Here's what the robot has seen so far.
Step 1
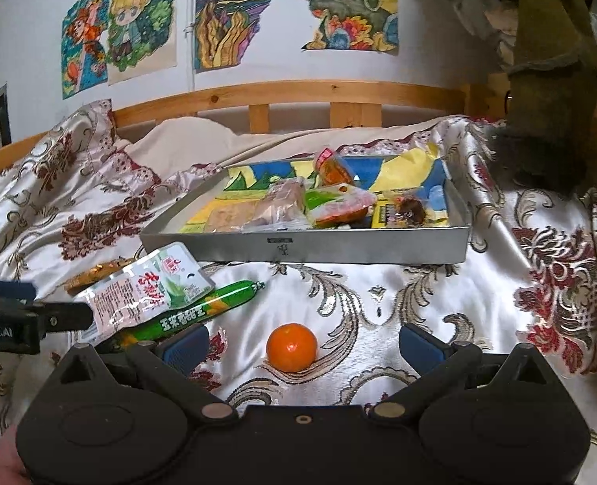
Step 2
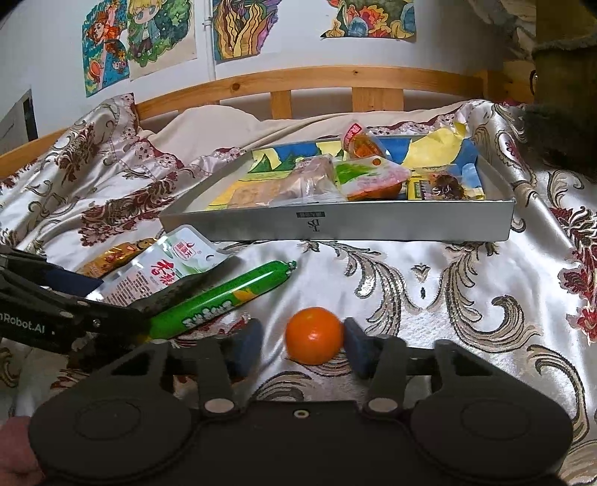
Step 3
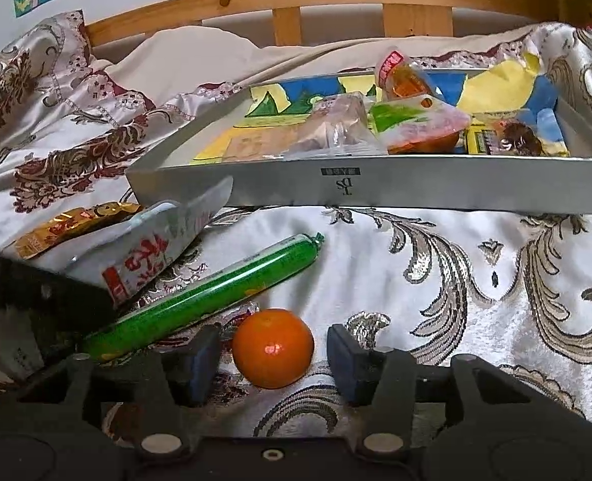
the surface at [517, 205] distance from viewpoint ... 8 inches
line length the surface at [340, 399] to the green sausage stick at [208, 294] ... 3 inches
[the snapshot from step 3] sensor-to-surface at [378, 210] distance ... 9 inches
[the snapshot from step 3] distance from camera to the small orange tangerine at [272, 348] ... 5 inches
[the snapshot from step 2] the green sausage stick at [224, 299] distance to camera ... 7 inches
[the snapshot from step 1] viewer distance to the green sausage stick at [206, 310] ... 9 inches
